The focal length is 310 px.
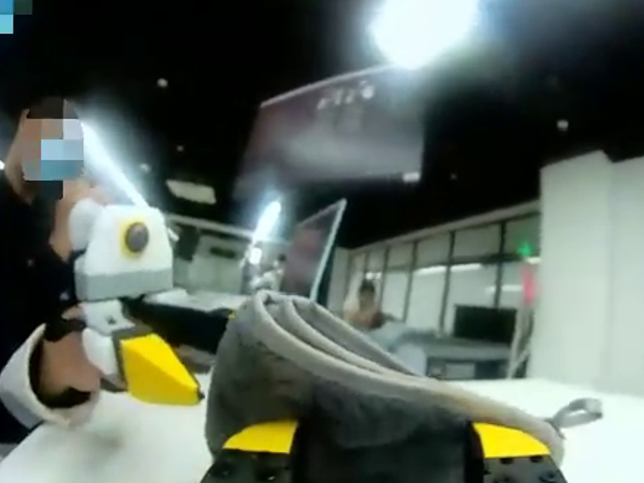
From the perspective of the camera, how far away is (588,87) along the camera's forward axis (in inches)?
68.60

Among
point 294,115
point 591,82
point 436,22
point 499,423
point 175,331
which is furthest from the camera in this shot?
point 591,82

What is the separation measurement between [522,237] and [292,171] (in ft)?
11.987

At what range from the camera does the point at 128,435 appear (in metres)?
0.212

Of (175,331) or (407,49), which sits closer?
(175,331)

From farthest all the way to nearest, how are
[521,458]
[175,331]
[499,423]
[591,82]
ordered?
[591,82] → [175,331] → [499,423] → [521,458]

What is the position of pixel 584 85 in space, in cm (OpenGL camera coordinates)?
(217.2, 151.1, -175.8)

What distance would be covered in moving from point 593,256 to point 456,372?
1697 millimetres

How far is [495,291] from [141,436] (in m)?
4.096

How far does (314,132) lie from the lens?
80.1cm

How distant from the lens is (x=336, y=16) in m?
1.711

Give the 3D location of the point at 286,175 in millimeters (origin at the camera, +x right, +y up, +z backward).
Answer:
(-97, 178, -827)

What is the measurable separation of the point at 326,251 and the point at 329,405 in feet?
1.826

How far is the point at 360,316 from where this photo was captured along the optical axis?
2.939 metres

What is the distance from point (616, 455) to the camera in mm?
192

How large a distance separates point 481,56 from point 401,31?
3.168 feet

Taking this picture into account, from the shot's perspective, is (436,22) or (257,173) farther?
(436,22)

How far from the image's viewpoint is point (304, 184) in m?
0.782

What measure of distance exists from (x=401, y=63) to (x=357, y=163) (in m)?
0.324

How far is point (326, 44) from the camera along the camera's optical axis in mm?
1996

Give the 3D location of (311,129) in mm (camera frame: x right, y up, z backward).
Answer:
(-36, 303, -812)

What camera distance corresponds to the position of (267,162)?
892 millimetres

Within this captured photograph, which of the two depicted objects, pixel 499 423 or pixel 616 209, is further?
pixel 616 209
